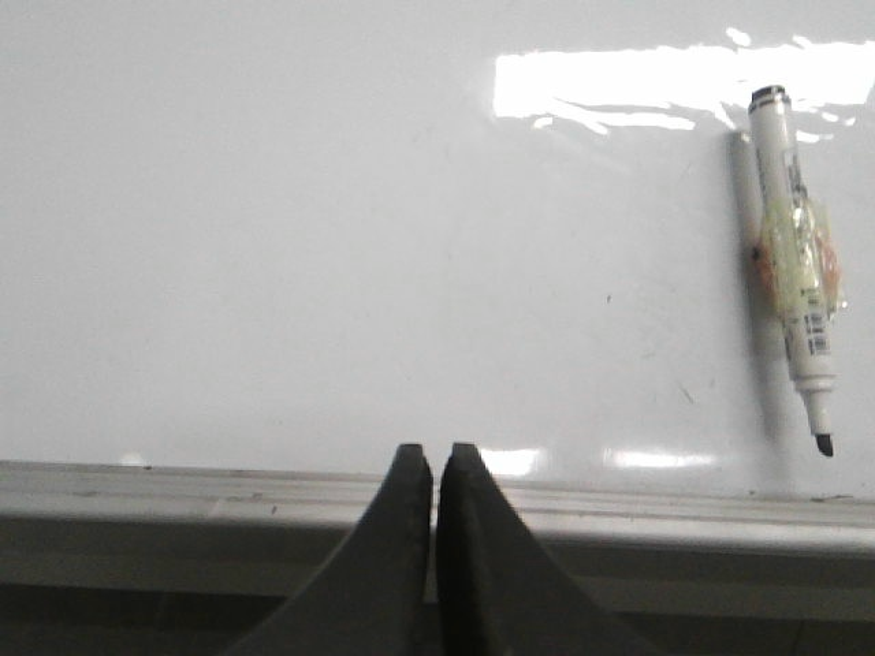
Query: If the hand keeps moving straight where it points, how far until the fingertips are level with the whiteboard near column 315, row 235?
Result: Approx. 156 millimetres.
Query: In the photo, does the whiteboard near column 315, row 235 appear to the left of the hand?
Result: yes
